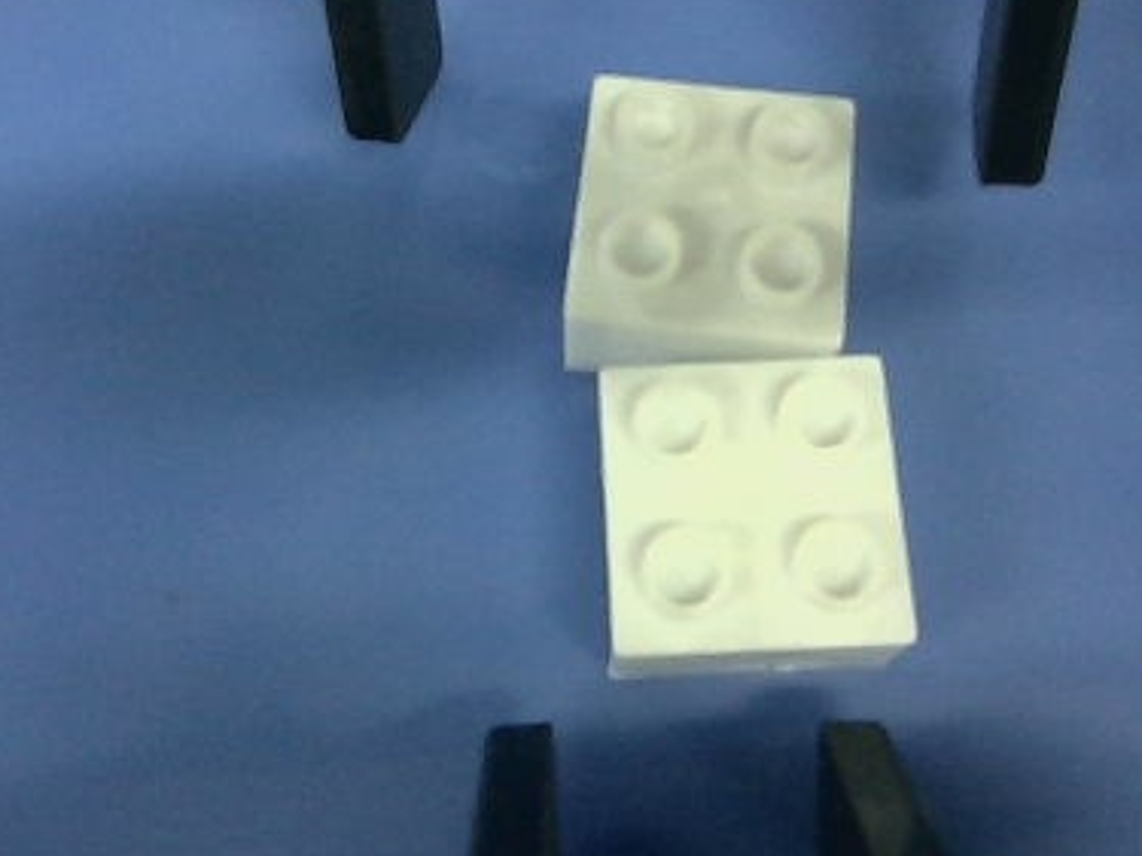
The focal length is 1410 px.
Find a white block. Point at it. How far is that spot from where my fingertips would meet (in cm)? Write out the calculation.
Where the fingertips would meet: at (687, 810), depth ≈ 16.0 cm
White block: at (714, 199), depth ≈ 16.1 cm
Forward = object depth − fingertip depth = 16.1 − 16.0 = 0.1 cm
Right of the fingertips ≈ 0.3 cm
Down from the fingertips ≈ -6.9 cm
Straight-line distance = √(forward² + right² + down²) = √(0.1² + 0.3² + (-6.9)²) = 6.9 cm
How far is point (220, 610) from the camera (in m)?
0.166
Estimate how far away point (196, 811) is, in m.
0.158
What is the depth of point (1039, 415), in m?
0.172
